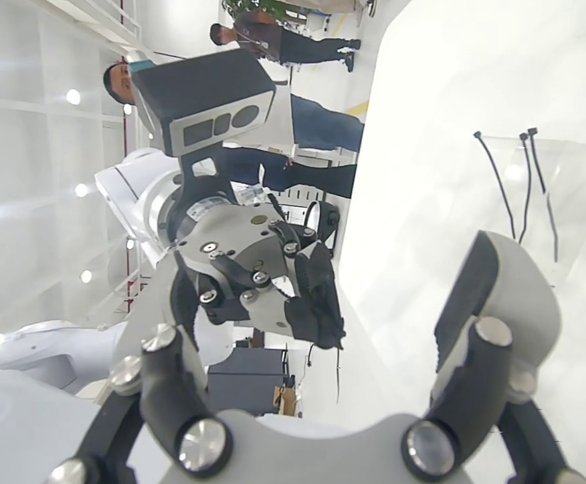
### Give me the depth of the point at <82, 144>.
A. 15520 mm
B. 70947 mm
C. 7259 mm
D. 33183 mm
C

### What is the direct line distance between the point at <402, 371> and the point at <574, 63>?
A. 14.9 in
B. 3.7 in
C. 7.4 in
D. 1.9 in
A

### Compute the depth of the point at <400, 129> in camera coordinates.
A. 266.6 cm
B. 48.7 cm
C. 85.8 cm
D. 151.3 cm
B

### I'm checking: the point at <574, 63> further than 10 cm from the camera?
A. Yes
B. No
A

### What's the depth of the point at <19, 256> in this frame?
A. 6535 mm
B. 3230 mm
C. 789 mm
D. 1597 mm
A

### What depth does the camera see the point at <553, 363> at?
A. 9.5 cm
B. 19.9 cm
B

